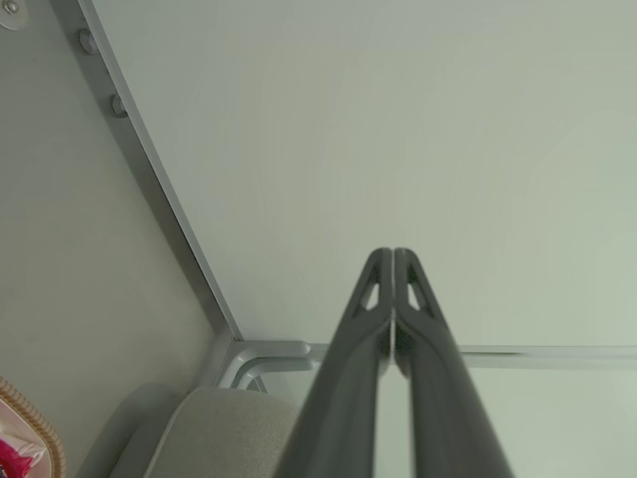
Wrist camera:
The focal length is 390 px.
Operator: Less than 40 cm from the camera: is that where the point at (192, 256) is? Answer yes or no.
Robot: no
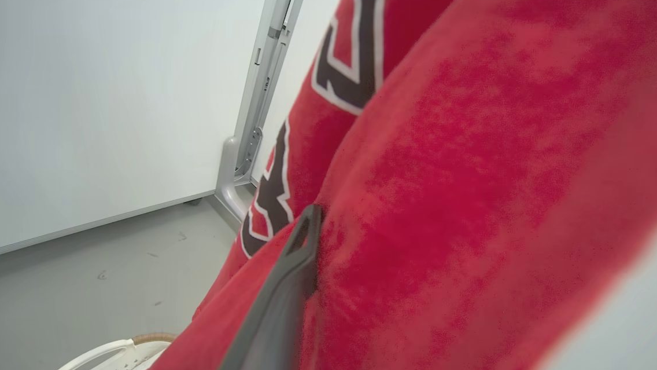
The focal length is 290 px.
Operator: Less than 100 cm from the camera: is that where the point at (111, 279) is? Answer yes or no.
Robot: yes
